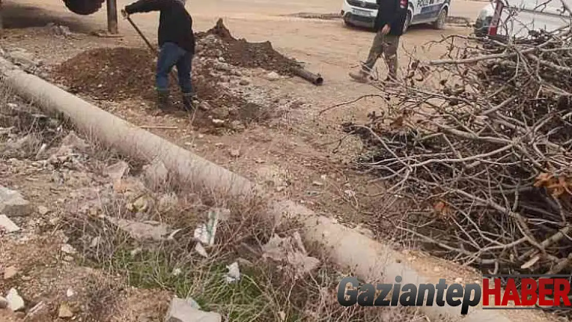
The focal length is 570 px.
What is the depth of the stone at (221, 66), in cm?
805.5
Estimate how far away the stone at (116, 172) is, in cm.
424.6
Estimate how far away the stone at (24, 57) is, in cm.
746.9
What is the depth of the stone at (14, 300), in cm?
275.6
